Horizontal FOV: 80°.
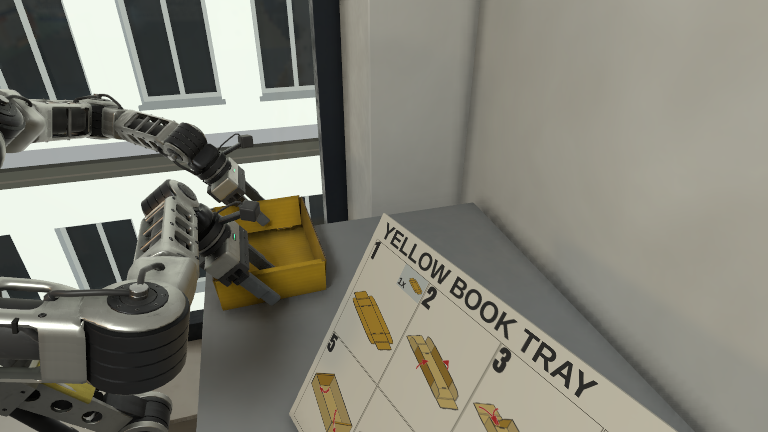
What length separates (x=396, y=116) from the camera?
106.8 cm

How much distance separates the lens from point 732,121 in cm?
50.8

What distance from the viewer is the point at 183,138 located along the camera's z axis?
2.820ft

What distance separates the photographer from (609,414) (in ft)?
1.092

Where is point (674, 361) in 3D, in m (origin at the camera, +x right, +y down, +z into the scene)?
(0.399, 0.200, 0.630)

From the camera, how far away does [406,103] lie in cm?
106.0

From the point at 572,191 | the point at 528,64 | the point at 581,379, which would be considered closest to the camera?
the point at 581,379

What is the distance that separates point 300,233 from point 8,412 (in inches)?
23.91

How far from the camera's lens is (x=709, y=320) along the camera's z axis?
570 mm

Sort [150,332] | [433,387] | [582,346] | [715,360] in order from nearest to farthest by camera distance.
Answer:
[150,332] < [433,387] < [715,360] < [582,346]

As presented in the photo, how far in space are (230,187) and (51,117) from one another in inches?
13.19

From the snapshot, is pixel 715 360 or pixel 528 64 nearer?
pixel 715 360

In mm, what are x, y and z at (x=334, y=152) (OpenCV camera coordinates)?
(-149, -191, 1379)

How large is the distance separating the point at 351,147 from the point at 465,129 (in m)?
0.334

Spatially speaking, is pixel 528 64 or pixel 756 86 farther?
pixel 528 64

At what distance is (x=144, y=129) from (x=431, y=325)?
0.758m

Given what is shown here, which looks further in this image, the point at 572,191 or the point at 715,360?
the point at 572,191

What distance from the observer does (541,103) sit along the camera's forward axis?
32.89 inches

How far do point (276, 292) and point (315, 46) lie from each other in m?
0.716

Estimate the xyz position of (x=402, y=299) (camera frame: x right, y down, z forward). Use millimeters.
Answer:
(20, 91, 501)

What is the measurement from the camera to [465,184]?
1194mm

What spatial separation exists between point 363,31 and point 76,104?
59.7 centimetres

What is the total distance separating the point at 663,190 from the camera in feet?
1.996
